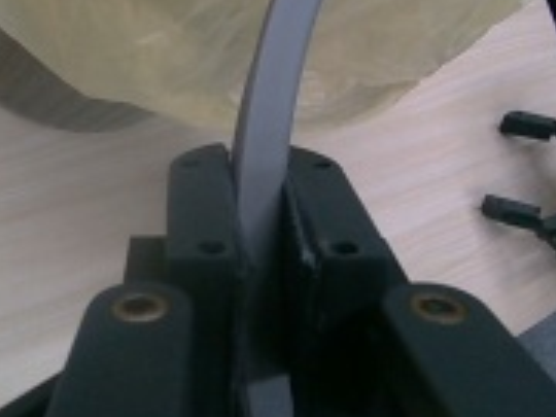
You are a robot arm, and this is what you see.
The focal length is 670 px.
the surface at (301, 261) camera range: 8 cm
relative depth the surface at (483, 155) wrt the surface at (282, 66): 48 cm
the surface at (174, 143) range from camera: 40 cm
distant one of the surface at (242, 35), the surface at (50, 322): The surface at (50, 322)
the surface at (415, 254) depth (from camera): 51 cm
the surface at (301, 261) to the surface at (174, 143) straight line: 33 cm
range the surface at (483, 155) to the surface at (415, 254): 12 cm
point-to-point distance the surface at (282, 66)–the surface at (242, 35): 11 cm
